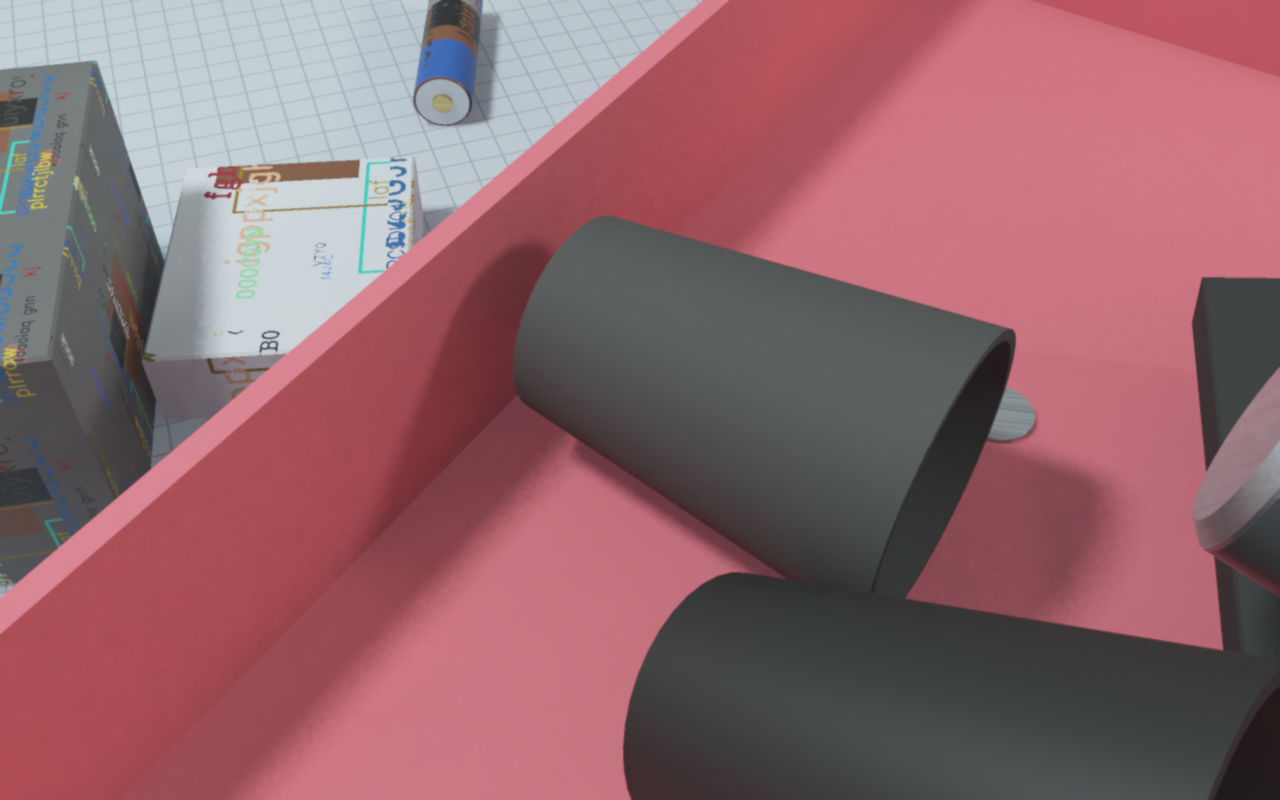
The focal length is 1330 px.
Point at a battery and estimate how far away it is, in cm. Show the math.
Pixel: (448, 61)
Edge pixels: (419, 58), (476, 64)
Apparent span = sqrt((476 - 419)**2 + (64 - 58)**2) = 57 px
Physical span ~ 2.0 cm
Distance from the camera = focal length * physical span / apparent span = 1330 * 2.0 / 57 = 46.7 cm
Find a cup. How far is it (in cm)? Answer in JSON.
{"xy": [766, 397], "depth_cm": 29.7}
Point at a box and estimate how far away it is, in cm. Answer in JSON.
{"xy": [268, 268], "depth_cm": 39.3}
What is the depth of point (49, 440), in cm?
31.2
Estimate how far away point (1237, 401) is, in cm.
34.1
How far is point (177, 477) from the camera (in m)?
0.274
